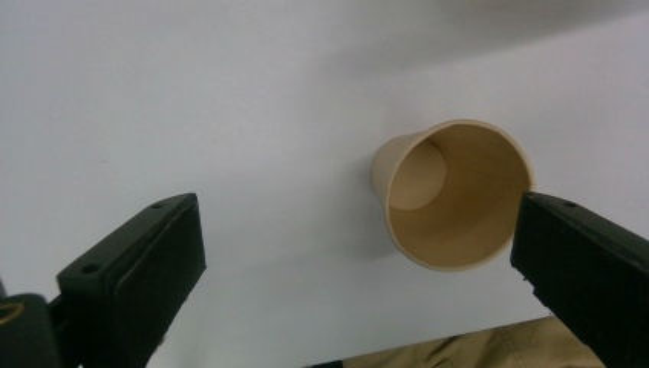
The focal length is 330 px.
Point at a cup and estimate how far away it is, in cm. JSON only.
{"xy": [450, 190], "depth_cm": 22.5}
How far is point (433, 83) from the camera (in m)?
0.22
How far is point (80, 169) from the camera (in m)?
0.22
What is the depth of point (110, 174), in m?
0.22
